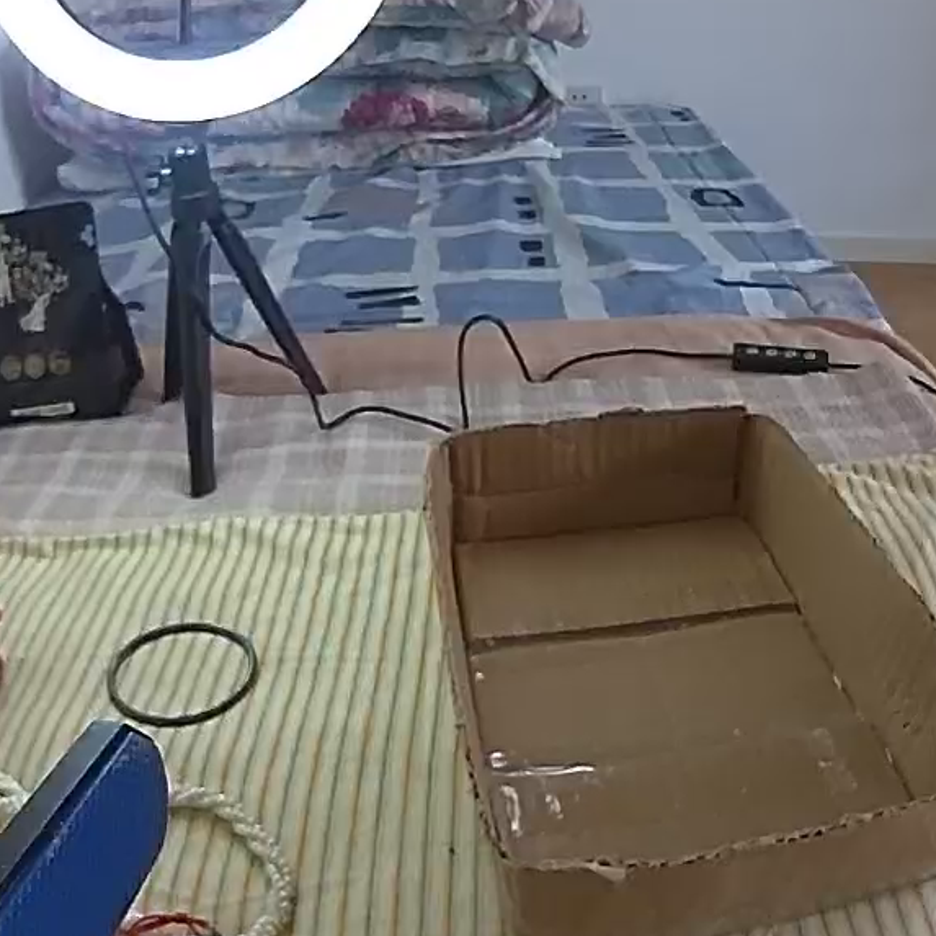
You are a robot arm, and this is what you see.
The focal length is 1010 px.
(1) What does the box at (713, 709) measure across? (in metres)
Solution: about 0.190 m
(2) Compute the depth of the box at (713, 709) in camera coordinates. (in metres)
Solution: about 0.399 m
